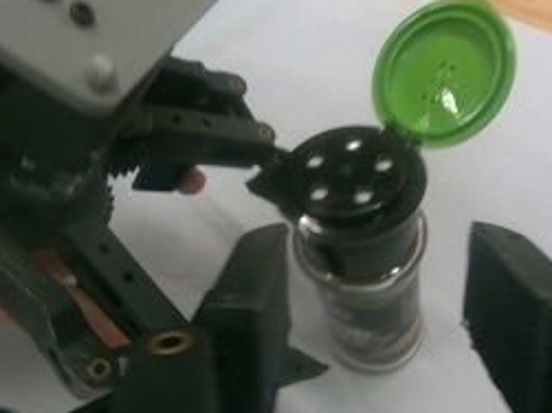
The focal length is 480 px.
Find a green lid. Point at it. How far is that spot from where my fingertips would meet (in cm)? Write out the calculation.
Where the fingertips would meet: pixel (373, 262), depth ≈ 11.2 cm
Green lid: pixel (445, 67), depth ≈ 13.5 cm
Forward = object depth - fingertip depth = 13.5 - 11.2 = 2.3 cm
Right of the fingertips ≈ 2.2 cm
Down from the fingertips ≈ -5.4 cm
Straight-line distance = sqrt(forward^2 + right^2 + down^2) = sqrt(2.3^2 + 2.2^2 + (-5.4)^2) = 6.3 cm
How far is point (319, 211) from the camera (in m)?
0.117
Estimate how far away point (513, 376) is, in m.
0.081
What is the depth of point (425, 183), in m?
0.124
